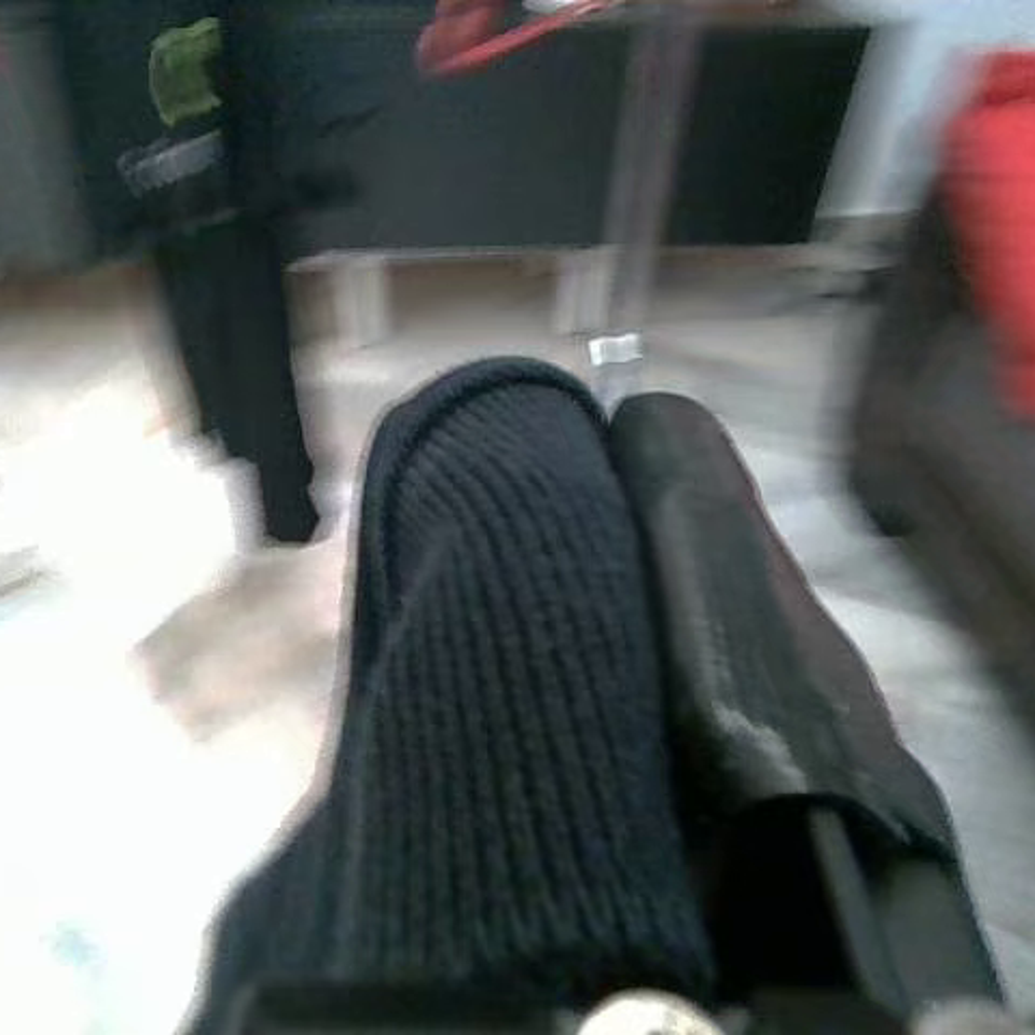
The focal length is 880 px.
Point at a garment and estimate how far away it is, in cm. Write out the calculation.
Position in the image: (490, 842)
Opposite edges: (410, 401), (452, 986)
Span in pixels = √((452 - 410)² + (986 - 401)²) = 587 px
Real span ≈ 4.6 cm
Depth = focal length × real span / span in pixels = 880 × 4.6 / 587 = 6.9 cm
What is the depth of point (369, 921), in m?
0.068
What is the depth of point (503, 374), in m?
0.080
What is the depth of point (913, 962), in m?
0.069
